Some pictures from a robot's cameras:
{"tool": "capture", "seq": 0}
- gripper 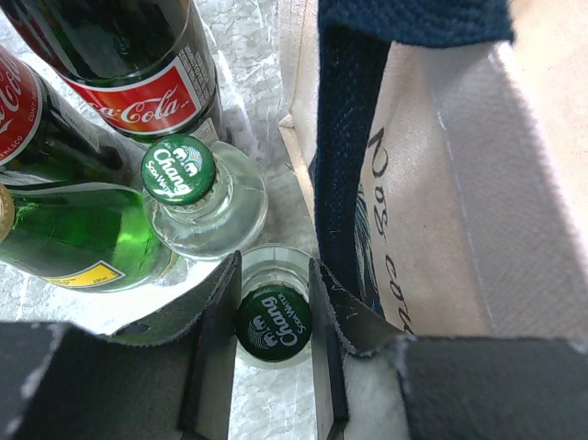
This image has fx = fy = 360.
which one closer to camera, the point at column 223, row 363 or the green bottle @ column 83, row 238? The point at column 223, row 363
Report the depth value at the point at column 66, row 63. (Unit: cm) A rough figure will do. ~12 centimeters
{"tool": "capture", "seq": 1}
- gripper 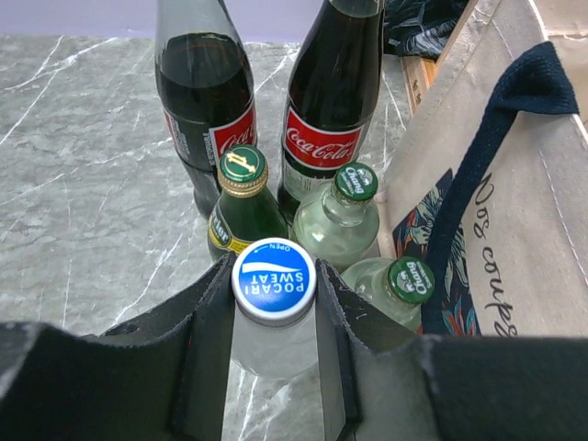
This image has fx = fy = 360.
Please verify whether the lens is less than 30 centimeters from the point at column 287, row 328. Yes
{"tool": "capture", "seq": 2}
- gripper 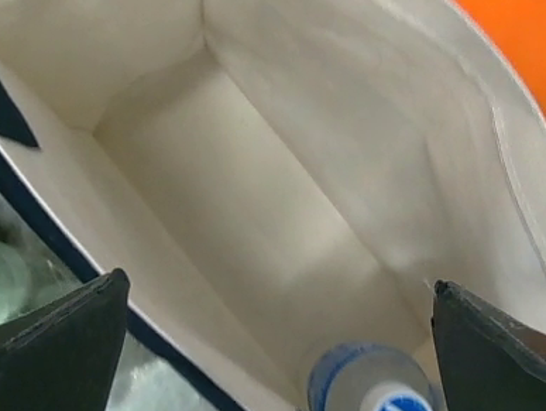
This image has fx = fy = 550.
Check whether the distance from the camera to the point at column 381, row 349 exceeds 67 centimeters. No
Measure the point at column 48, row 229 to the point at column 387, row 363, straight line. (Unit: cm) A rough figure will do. ~17 centimeters
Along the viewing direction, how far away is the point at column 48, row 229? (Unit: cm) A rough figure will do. ~22 centimeters
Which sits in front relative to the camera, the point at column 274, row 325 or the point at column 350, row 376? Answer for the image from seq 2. The point at column 350, row 376
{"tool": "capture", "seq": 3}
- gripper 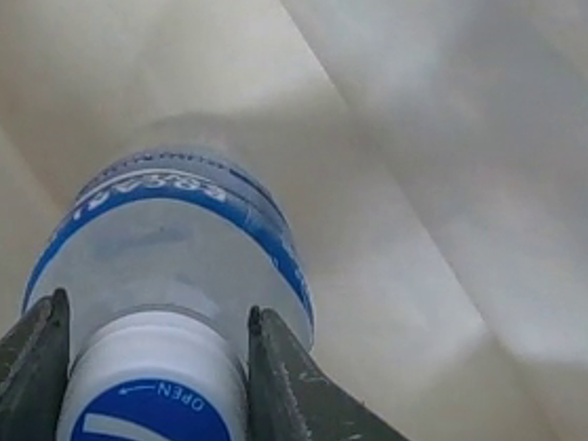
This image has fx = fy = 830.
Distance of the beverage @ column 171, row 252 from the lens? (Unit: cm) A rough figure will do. ~15 centimeters
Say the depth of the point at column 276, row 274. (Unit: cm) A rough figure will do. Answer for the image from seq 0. ~14 centimeters
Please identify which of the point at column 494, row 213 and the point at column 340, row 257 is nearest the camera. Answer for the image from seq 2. The point at column 494, row 213
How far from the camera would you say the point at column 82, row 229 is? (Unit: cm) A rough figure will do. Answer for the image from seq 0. ~16 centimeters
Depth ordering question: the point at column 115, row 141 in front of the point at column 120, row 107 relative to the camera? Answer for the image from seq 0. No
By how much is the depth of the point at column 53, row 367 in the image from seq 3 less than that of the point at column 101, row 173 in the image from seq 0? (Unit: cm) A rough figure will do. 13 centimeters
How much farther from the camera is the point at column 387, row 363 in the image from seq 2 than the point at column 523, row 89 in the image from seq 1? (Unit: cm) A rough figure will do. 13 centimeters
